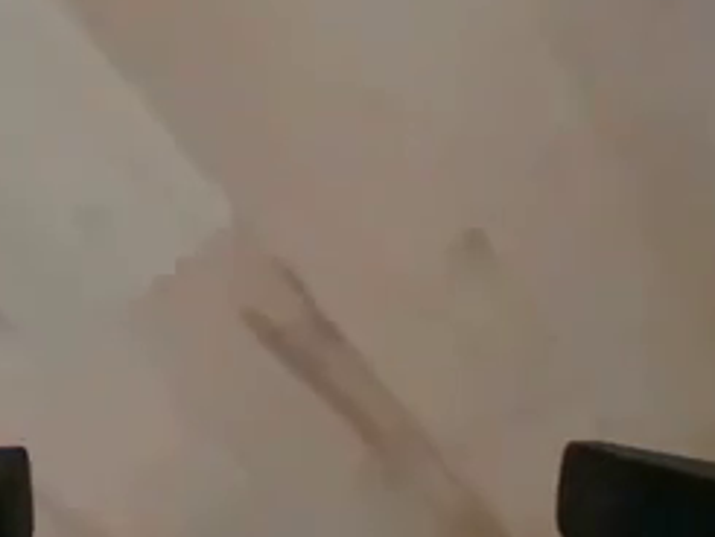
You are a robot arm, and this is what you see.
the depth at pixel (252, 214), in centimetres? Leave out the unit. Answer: 24.7
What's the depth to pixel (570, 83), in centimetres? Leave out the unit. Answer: 25.7
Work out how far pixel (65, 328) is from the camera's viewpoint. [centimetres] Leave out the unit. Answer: 24.5
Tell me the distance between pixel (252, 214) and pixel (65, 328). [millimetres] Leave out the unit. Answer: 58
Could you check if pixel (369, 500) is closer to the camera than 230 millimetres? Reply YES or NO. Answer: NO.
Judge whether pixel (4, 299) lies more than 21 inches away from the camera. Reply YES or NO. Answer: NO.
